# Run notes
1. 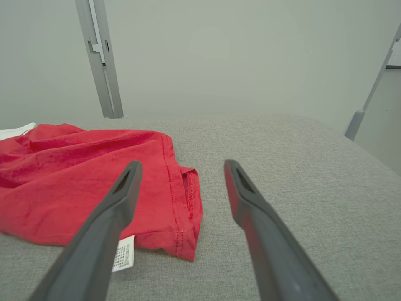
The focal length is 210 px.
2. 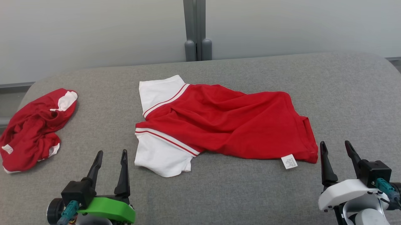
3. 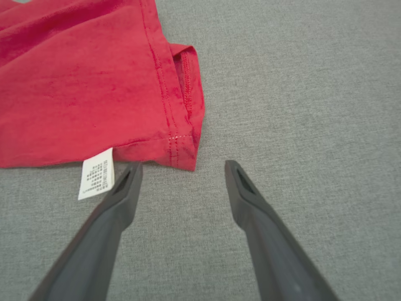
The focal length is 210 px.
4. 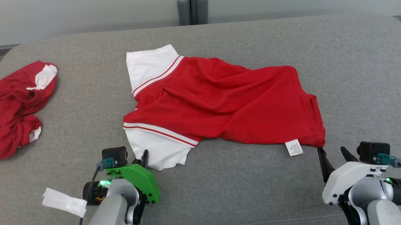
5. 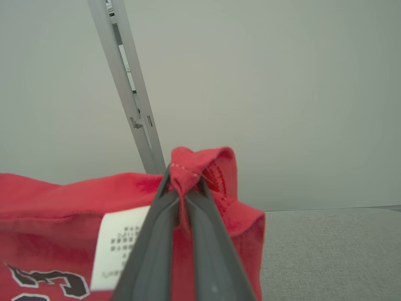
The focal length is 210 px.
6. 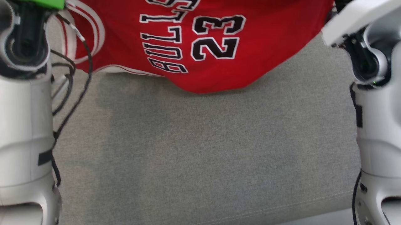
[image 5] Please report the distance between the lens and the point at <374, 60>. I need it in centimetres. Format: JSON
{"answer_cm": 52.1}
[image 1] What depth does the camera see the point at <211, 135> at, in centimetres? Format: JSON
{"answer_cm": 39.2}
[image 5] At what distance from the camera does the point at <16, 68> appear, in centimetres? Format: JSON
{"answer_cm": 52.7}
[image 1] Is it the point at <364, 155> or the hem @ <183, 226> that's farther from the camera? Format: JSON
{"answer": "point at <364, 155>"}
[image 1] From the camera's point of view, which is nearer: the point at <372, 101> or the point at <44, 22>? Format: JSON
{"answer": "point at <44, 22>"}
